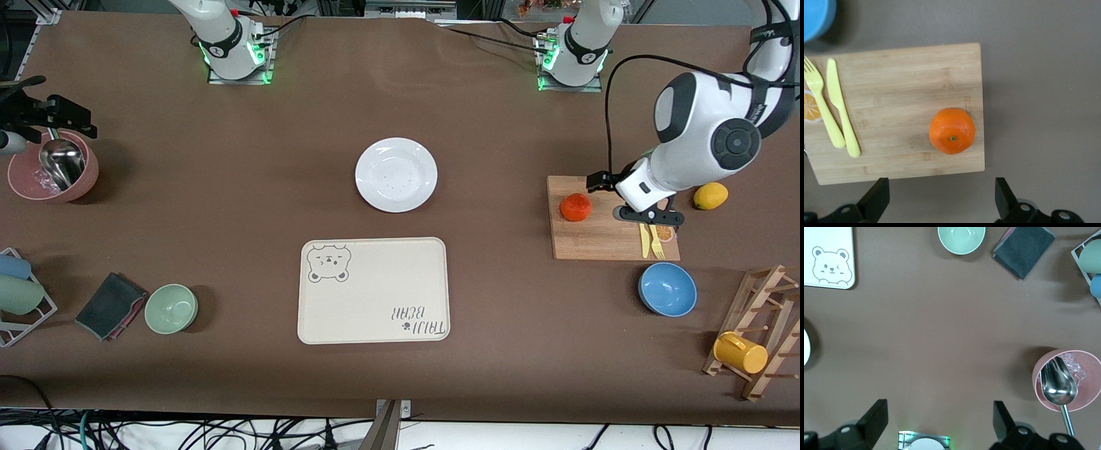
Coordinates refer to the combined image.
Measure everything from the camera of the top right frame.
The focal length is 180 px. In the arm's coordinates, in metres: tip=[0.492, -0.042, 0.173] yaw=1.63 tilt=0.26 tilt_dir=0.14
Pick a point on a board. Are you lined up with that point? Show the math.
Board: pixel (896, 83)
Going straight down, the gripper lands at: (945, 131)
Offset right in the picture ≈ -0.079 m
Offset up in the picture ≈ 0.063 m
Picture right, in the arm's axes = (cos(yaw), sin(yaw)) = (cos(1.63), sin(1.63)) = (-0.059, 0.998)
Picture up, in the arm's axes = (-sin(yaw), cos(yaw)) = (-0.998, -0.059)
Move = offset right * picture right + offset up * picture up = -0.079 * (-0.059, 0.998) + 0.063 * (-0.998, -0.059) = (-0.058, -0.083) m
New position = tip + move = (0.492, -0.042) + (-0.058, -0.083) = (0.434, -0.125) m
Length of the move = sqrt((-0.058)^2 + (-0.083)^2) = 0.101 m
Lined up (within 0.02 m)? 0.101 >= 0.02, so no
